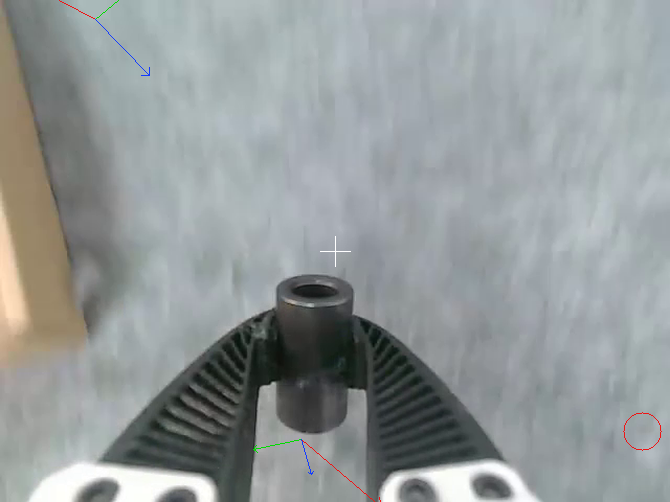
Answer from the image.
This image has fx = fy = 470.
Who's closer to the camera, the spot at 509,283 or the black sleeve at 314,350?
the black sleeve at 314,350
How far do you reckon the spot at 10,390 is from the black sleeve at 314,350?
4.7 in
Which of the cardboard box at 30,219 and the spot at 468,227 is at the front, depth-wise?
the cardboard box at 30,219
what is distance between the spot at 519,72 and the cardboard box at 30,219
7.5 in
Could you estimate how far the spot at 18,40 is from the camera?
7.8 in
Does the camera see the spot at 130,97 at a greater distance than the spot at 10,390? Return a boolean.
true
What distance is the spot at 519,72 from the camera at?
7.8 in
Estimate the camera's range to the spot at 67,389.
6.3 in
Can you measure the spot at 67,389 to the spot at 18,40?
5.8 in
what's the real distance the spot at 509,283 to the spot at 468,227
1.0 in
